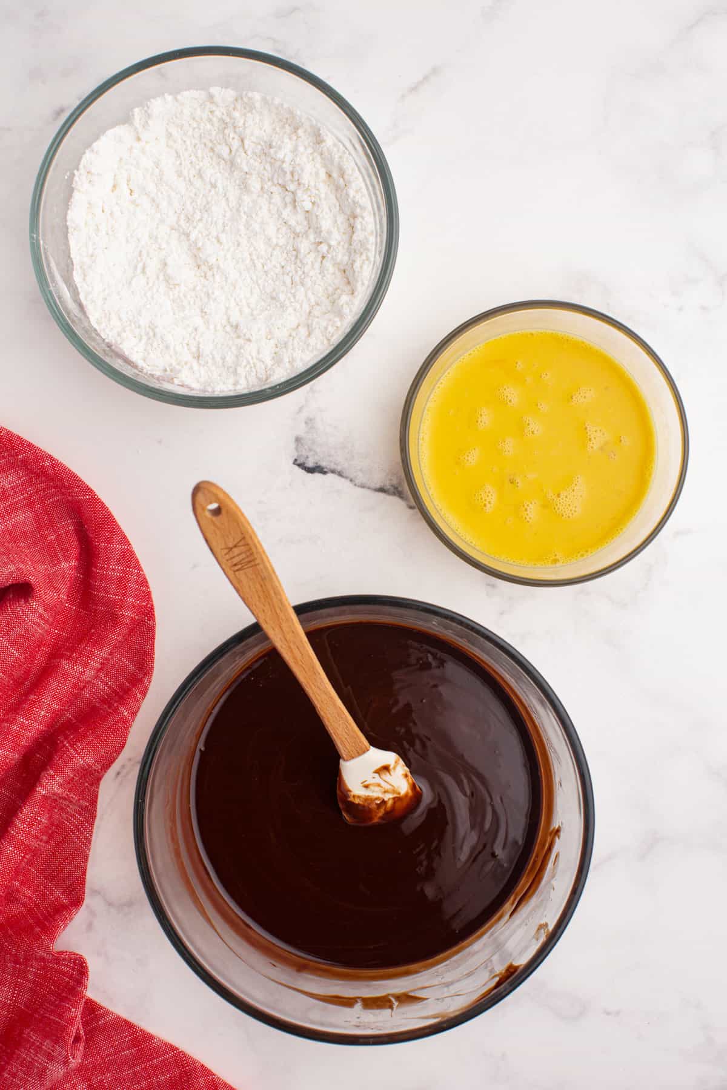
Side to side, the width of the bowl of beaten egg at pixel 545,441 is about fifteen centimetres.
In the depth comparison of the glass bowl of flour at pixel 214,227 and the wooden spatula, the closer one is the wooden spatula.
A grasp on the wooden spatula requires a jaw opening of about four centimetres.
The bowl of melted chocolate at pixel 340,877 measures twenty-three centimetres across.
The glass mixing bowl at pixel 331,984 has a width of twenty-two centimetres.
